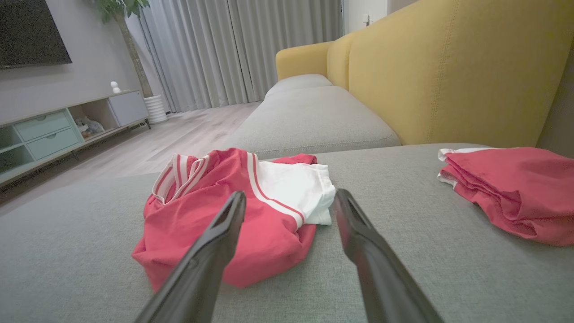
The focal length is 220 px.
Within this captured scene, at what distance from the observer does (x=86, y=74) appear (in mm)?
2316

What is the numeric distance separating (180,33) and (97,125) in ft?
6.27

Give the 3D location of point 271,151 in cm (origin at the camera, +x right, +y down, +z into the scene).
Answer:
(-4.5, -7.8, 62.2)

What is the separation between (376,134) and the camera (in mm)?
609

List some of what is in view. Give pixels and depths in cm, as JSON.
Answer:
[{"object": "garment", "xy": [211, 203], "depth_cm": 24.6}]

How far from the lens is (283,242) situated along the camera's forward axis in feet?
0.59

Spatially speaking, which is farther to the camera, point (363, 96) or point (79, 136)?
point (79, 136)

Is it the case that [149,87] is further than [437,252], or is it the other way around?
[149,87]

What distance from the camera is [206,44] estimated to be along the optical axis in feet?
10.69

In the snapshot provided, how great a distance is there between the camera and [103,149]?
88.92 inches

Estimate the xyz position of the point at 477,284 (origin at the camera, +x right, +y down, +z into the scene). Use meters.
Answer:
(0.155, 0.086, 0.173)

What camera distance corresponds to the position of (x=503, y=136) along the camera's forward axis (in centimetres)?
51.2

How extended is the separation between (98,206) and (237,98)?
354.1cm

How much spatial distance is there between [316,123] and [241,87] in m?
3.23

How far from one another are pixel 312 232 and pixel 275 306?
0.246ft

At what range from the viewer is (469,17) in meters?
0.42

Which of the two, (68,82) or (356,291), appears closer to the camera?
(356,291)

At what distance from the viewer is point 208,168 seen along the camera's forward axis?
26.0 centimetres
